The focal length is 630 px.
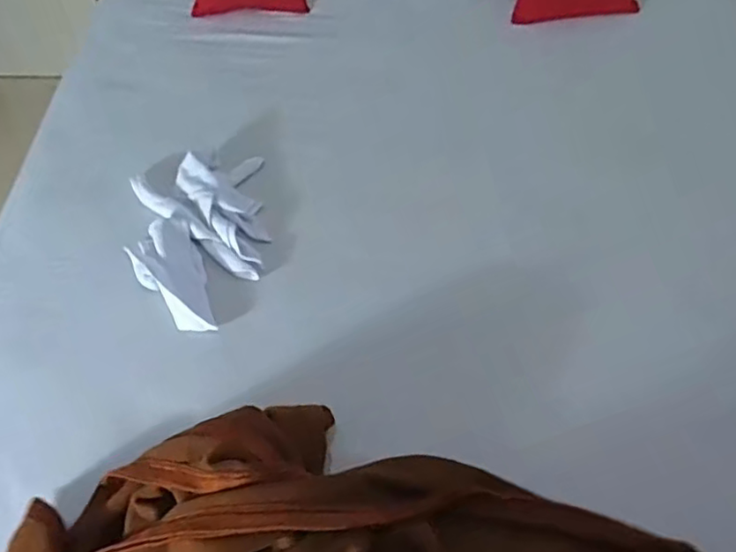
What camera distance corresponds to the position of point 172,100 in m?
1.30

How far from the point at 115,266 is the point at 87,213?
0.527 feet

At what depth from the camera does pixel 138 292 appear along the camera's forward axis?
101.9cm

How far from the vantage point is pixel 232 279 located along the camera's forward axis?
108.6 cm

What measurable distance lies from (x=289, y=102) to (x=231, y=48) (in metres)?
0.17

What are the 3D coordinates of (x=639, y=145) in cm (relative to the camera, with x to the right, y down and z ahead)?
(44.3, -20.3, 115.8)

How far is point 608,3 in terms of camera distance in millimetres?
1629

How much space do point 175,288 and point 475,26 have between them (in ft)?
3.33

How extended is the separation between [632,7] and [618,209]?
731mm

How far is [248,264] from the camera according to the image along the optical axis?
3.519ft

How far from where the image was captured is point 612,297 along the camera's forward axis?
115.4 centimetres

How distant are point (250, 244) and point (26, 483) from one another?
520 millimetres

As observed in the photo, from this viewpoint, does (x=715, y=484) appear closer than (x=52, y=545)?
No

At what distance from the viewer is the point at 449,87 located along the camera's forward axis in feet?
4.87

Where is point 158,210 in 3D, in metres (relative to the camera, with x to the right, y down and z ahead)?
(-0.392, -0.112, 1.153)

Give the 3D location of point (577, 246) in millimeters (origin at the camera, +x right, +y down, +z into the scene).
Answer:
(364, -40, 1195)

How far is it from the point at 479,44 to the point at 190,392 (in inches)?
42.10

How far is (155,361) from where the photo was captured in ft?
3.11

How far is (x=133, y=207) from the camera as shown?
3.790ft
